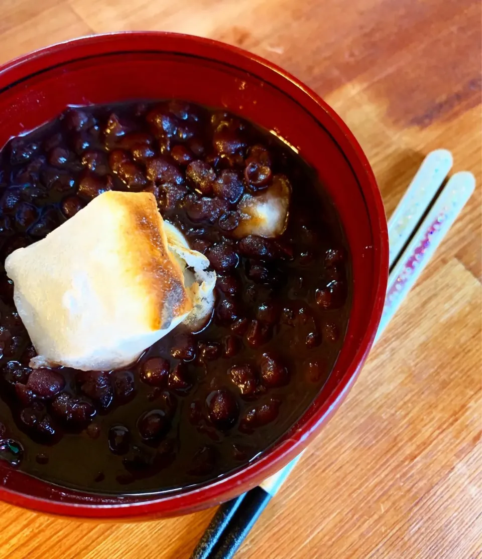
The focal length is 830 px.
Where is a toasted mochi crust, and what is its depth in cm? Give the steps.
Pixel: (101, 285)
Endpoints: (32, 362), (171, 226)
Apparent size = sqrt((171 - 32)**2 + (362 - 226)**2) = 194 px
Real size ~ 5.0 cm
Distance from the camera = focal length * real size / apparent size = 830 * 5.0 / 194 = 21.4 cm
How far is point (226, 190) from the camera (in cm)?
24.4
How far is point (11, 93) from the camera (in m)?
0.239
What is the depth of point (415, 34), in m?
0.301
